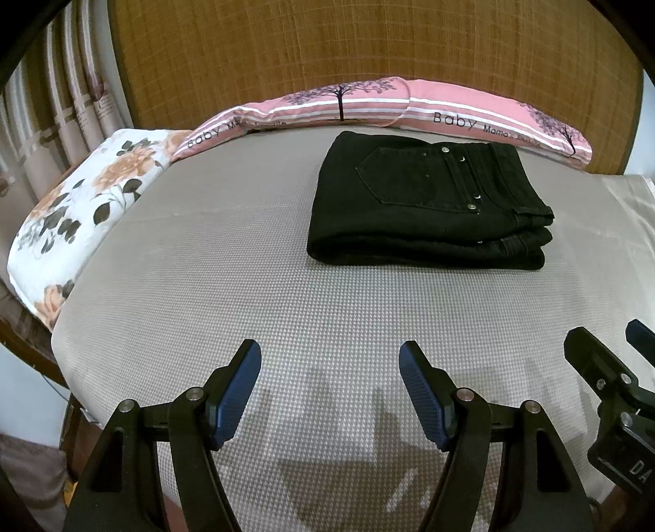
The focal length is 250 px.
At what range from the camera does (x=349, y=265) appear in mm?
232

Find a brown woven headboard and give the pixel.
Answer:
[328, 41]

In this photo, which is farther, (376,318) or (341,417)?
(376,318)

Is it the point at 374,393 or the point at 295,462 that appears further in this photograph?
the point at 374,393

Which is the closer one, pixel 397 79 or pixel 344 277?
pixel 344 277

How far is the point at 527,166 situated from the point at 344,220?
0.44 meters

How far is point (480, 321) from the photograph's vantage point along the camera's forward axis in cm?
18.1

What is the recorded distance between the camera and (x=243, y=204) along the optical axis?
318 millimetres

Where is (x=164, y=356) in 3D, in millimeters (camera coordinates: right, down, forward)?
(-149, 72, 186)

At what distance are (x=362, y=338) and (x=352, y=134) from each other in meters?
0.28

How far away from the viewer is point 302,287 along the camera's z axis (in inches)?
8.74

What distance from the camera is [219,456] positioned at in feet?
0.44

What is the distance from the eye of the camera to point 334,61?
1.590ft

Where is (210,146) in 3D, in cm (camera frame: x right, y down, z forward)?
(-28.2, -31.4, 49.7)

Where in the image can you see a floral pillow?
[82, 205]

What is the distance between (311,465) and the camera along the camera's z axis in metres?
0.13

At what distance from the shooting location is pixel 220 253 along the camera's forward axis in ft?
0.86

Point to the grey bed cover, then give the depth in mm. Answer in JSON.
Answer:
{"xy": [205, 287], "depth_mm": 233}

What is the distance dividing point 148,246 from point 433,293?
363 millimetres

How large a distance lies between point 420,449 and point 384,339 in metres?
0.09

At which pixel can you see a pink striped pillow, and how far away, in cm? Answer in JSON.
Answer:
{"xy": [369, 102], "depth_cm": 41.1}
